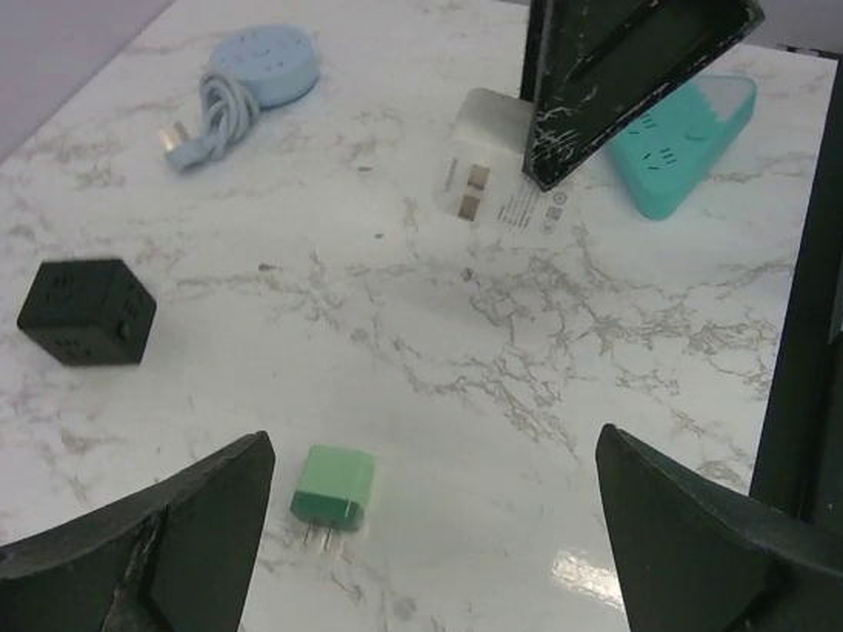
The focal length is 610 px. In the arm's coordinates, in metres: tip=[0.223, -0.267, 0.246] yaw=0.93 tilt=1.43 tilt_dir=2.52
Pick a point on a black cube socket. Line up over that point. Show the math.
Black cube socket: at (86, 311)
Where the gripper would land: (481, 611)
Offset right in the image ~ -0.256 m
Offset up in the image ~ 0.182 m
Image right, in the arm's axes = (cos(yaw), sin(yaw)) = (cos(0.93), sin(0.93)) = (0.598, 0.802)
Image up, in the arm's axes = (-sin(yaw), cos(yaw)) = (-0.802, 0.598)
Move = offset right * image right + offset up * image up = -0.256 * (0.598, 0.802) + 0.182 * (-0.802, 0.598) = (-0.299, -0.096) m
New position = tip + move = (0.223, -0.267) + (-0.299, -0.096) = (-0.076, -0.363) m
Length of the move = sqrt((-0.299)**2 + (-0.096)**2) = 0.314 m
Lined up before moving (within 0.02 m)? 0.314 >= 0.02, so no
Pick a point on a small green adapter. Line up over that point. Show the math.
Small green adapter: at (336, 475)
Where the gripper would land: (481, 611)
Offset right in the image ~ -0.084 m
Offset up in the image ~ 0.074 m
Image right, in the arm's axes = (cos(yaw), sin(yaw)) = (cos(0.93), sin(0.93)) = (0.598, 0.802)
Image up, in the arm's axes = (-sin(yaw), cos(yaw)) = (-0.802, 0.598)
Move = offset right * image right + offset up * image up = -0.084 * (0.598, 0.802) + 0.074 * (-0.802, 0.598) = (-0.110, -0.023) m
New position = tip + move = (0.223, -0.267) + (-0.110, -0.023) = (0.113, -0.290) m
Length of the move = sqrt((-0.110)**2 + (-0.023)**2) = 0.112 m
Lined up before moving (within 0.02 m)? 0.112 >= 0.02, so no
